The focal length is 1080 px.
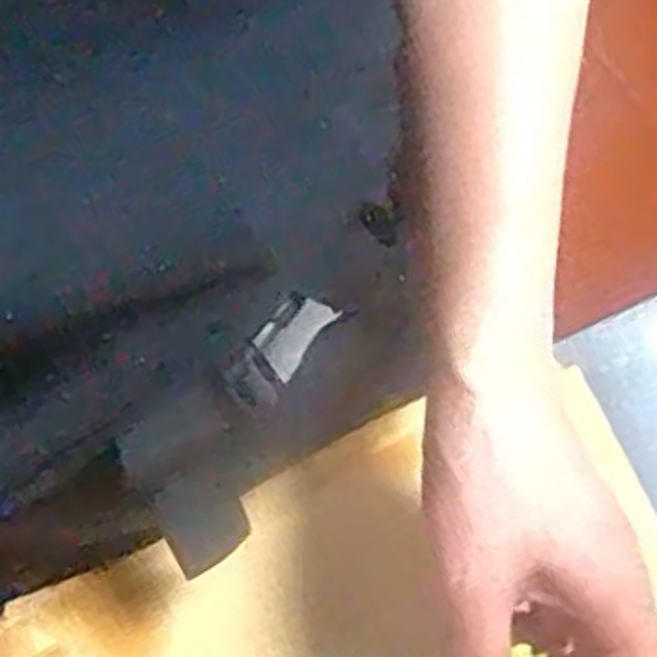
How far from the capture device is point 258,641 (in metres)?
0.504

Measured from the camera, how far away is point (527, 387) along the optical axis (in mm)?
386

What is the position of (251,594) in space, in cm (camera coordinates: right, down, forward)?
(-3.6, 12.5, 51.4)

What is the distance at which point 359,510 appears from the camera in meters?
0.527

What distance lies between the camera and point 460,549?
1.206 feet

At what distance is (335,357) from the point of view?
399 mm

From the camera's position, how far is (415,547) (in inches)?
20.30

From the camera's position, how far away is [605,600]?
0.377m

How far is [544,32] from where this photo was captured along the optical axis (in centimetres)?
38.5

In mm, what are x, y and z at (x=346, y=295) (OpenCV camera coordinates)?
(7, -11, 390)

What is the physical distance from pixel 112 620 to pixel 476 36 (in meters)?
0.313

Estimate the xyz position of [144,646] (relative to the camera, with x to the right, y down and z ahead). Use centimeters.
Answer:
(-8.4, 14.8, 51.1)

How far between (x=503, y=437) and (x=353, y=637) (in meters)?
0.173

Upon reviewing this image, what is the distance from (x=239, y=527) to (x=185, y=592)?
92mm

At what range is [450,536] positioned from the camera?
0.370m
